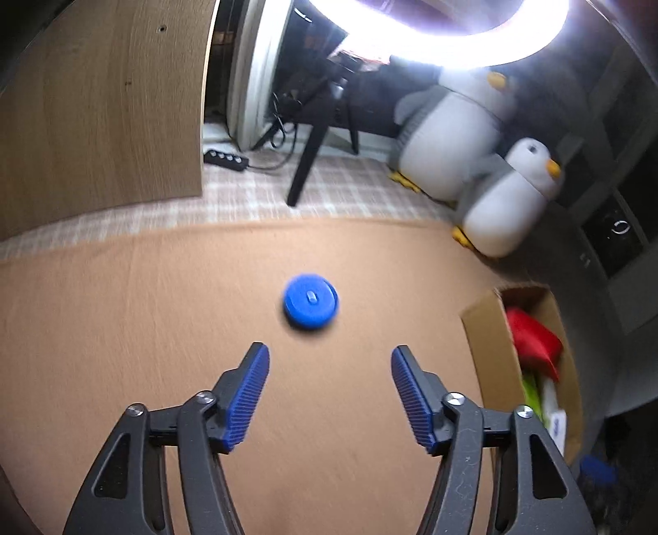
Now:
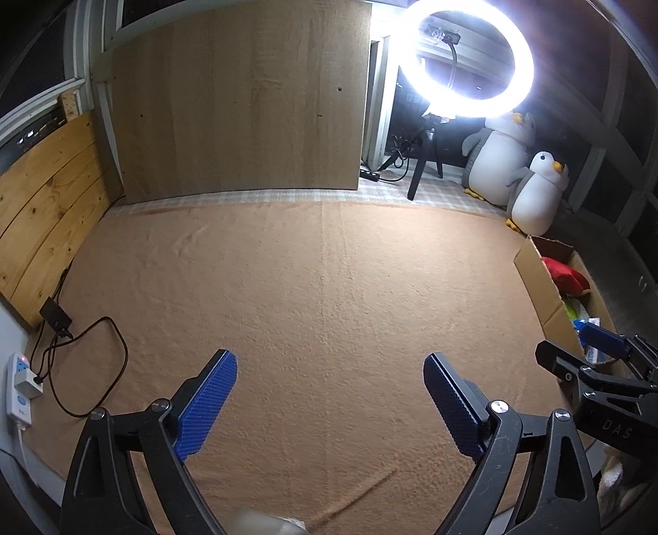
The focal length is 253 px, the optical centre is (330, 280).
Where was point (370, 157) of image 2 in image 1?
[239, 128]
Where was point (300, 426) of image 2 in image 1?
out of view
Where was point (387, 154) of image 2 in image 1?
[268, 121]
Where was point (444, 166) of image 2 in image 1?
[363, 135]
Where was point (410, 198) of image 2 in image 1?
[292, 201]
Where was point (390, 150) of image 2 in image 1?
[272, 114]
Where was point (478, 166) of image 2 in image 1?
[418, 143]
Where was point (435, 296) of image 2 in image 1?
[312, 437]
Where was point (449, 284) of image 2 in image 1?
[341, 407]
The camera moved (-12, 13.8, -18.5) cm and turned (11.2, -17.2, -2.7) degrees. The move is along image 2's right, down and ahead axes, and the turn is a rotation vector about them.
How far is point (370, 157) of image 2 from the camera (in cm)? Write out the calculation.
Same point in image 1: (239, 128)
Lens distortion: too large to triangulate
Estimated depth: about 55.6 cm
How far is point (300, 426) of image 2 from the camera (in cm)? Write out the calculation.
Same point in image 1: out of view, so can't triangulate
Estimated depth: about 21.7 cm
